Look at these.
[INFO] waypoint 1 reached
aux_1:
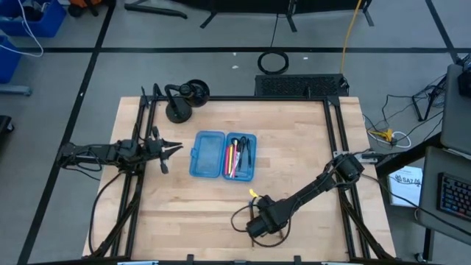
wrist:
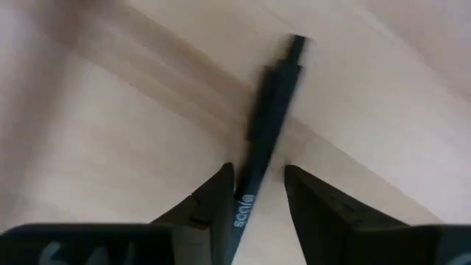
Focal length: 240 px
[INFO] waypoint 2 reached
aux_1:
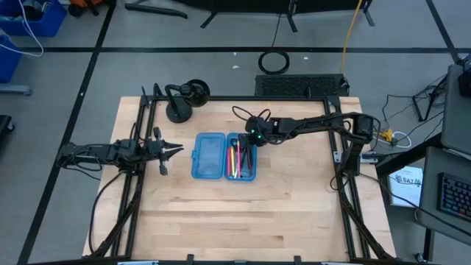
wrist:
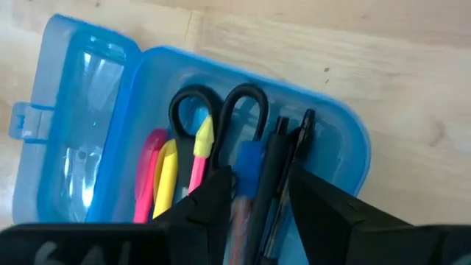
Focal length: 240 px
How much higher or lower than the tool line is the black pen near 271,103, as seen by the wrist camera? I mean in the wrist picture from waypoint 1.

0.033 metres up.

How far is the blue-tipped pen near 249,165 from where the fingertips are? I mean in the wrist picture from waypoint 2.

0.020 metres.

